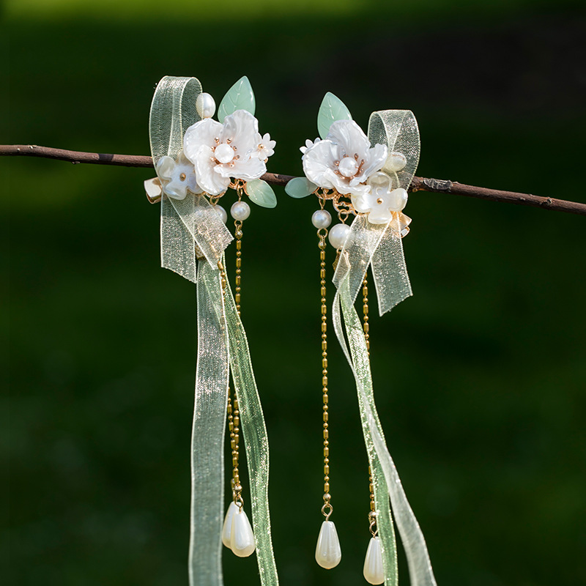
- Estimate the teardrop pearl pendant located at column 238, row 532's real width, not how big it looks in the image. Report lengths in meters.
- 0.009 m
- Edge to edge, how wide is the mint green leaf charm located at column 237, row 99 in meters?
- 0.010 m
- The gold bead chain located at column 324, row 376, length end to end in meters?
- 0.088 m
